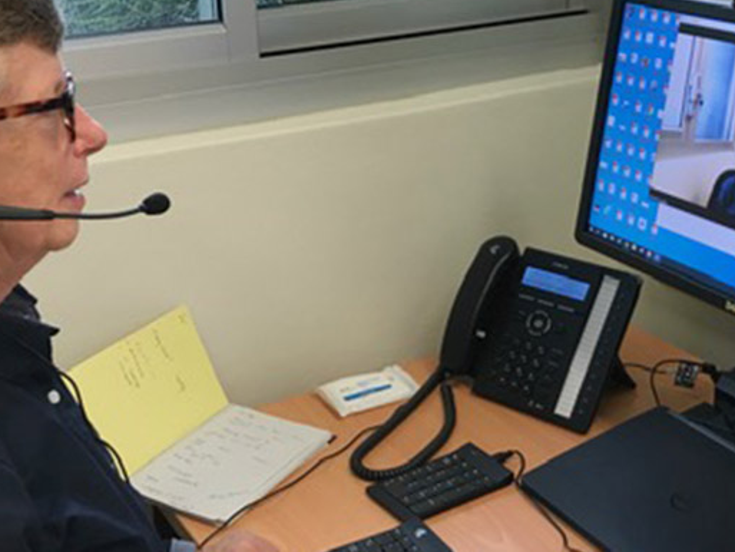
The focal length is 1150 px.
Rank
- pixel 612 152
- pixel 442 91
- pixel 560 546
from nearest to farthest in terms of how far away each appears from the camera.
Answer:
pixel 560 546
pixel 612 152
pixel 442 91

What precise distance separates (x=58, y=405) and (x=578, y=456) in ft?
2.24

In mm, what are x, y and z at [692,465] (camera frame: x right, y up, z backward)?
(399, -232, -1417)

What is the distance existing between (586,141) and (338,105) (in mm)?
461

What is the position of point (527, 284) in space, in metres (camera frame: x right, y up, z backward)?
(0.24, -0.01, -1.68)

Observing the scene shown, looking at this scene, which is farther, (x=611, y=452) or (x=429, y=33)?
(x=429, y=33)

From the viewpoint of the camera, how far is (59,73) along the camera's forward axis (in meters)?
1.02

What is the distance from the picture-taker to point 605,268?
63.7 inches

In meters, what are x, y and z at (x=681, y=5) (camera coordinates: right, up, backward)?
(0.39, 0.34, -1.43)

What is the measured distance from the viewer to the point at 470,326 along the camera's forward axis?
1.71 metres

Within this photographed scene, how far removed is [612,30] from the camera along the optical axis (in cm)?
153

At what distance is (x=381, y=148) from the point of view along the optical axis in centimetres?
174

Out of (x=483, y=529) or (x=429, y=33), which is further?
(x=429, y=33)

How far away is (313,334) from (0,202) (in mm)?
809

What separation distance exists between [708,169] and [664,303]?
1.89ft

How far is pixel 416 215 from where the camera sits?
181cm

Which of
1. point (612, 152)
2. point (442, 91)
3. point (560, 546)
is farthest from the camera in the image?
point (442, 91)

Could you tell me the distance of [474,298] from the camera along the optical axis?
1.70m

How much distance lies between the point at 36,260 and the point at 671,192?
0.81 metres

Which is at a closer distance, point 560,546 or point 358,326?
point 560,546

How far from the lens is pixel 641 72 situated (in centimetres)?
150

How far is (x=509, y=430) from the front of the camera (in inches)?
62.7

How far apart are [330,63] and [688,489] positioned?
0.81m
